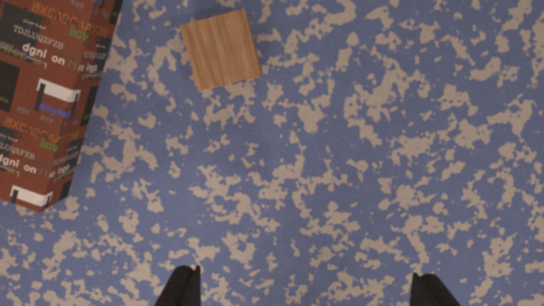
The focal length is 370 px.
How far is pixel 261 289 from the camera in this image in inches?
10.78

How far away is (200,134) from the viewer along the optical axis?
0.250 metres

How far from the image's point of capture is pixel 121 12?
0.234 m

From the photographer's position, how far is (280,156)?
0.831 ft

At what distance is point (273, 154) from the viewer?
253 millimetres

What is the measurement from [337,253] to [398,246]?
0.044 m

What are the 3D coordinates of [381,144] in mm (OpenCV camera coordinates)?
(74, -6, 252)

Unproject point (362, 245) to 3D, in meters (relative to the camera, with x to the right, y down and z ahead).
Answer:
(0.065, 0.066, 0.267)

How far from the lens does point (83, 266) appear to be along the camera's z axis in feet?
0.886

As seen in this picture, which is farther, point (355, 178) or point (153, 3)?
point (355, 178)

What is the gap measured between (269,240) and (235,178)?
0.051 m

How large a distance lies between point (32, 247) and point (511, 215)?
34.1 centimetres

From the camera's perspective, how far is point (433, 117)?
248 mm

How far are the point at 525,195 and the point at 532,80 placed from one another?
79mm

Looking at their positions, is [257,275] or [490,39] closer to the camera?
[490,39]

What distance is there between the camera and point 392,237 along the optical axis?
265 mm

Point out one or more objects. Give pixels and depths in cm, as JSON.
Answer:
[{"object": "block", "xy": [221, 49], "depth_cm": 20.4}]
